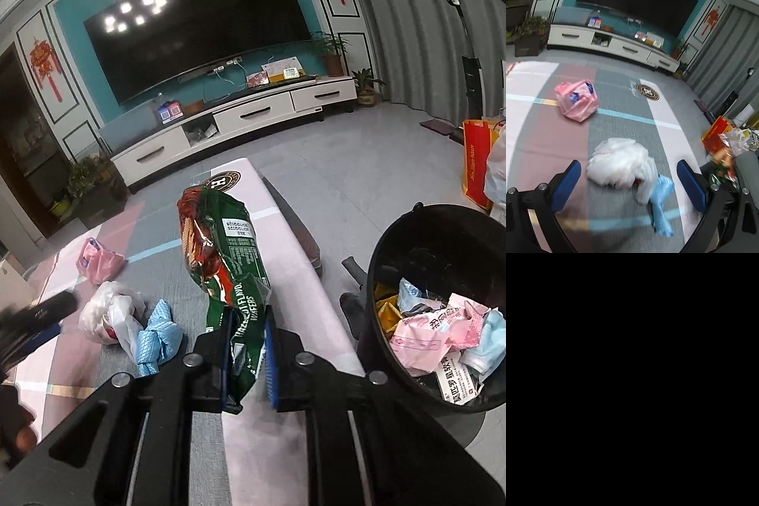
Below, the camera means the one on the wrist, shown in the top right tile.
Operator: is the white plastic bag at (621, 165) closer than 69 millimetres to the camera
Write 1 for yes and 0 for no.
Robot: 0
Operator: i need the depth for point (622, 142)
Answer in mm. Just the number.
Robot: 157
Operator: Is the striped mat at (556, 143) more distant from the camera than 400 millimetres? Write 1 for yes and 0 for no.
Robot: 0
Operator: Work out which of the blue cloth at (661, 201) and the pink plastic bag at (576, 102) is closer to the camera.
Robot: blue cloth
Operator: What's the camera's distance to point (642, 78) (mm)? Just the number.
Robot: 1529
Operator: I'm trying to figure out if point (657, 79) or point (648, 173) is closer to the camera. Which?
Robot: point (648, 173)
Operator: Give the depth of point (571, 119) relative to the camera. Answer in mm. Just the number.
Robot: 207
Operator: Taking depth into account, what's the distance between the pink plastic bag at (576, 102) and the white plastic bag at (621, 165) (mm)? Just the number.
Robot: 121
